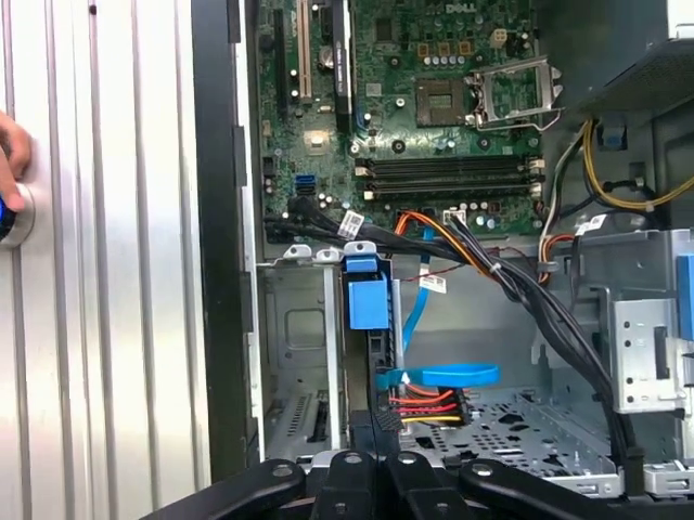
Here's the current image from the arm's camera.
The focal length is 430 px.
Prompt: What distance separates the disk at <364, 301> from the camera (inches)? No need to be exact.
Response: Roughly 9 inches.

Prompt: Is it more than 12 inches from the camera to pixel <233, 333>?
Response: no

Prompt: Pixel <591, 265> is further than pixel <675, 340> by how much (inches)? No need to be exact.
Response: Around 3 inches, I think.

